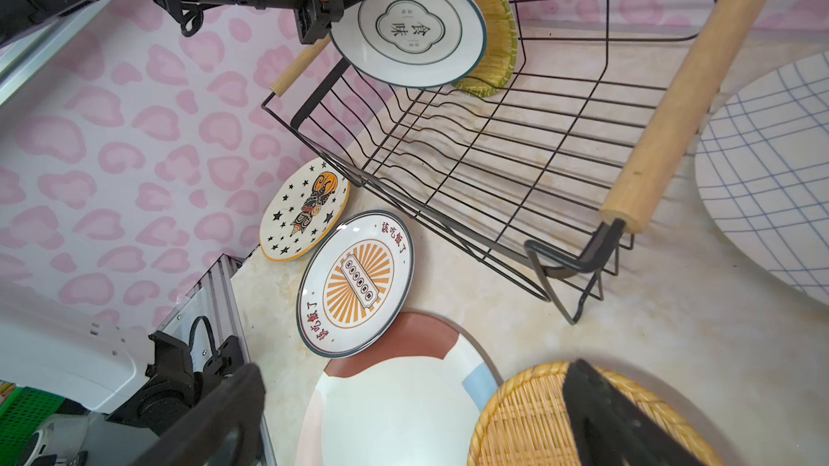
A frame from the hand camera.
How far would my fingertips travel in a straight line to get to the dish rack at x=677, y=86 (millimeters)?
My estimate: 170 mm.
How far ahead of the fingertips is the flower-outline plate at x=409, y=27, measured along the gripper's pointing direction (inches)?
14.0 in ahead.
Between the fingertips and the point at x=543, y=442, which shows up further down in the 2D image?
The point at x=543, y=442 is further down in the 2D image.
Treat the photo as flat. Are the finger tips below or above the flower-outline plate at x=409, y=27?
The finger tips appear below the flower-outline plate at x=409, y=27 in the photo.
